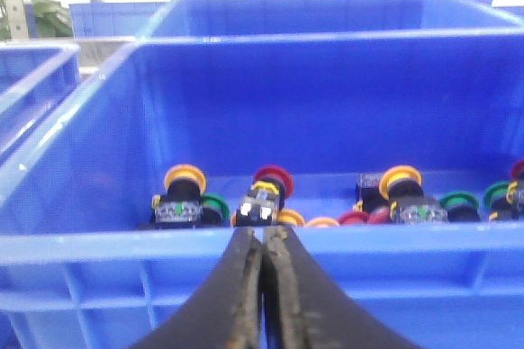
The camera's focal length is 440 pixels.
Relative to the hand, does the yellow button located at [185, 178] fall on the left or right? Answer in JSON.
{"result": "left"}

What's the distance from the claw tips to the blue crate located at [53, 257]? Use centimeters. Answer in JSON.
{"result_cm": 9.0}

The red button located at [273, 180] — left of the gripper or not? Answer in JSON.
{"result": false}

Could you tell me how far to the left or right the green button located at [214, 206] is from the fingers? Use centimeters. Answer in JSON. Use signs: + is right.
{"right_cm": -3.7}

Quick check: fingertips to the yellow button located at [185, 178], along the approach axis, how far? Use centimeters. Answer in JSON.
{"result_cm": 27.4}

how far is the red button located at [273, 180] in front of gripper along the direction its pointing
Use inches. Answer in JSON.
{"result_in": 10.0}

